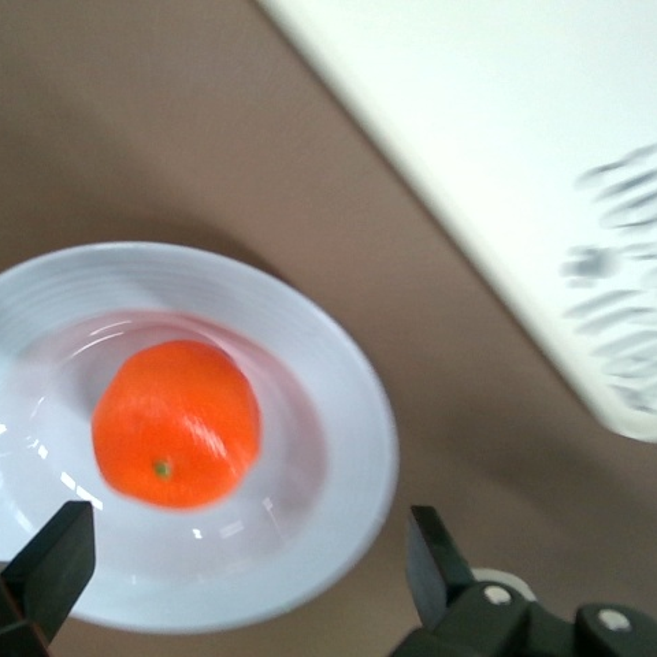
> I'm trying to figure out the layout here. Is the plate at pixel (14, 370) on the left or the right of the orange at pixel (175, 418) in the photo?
left
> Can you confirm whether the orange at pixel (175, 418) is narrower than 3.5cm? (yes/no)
no
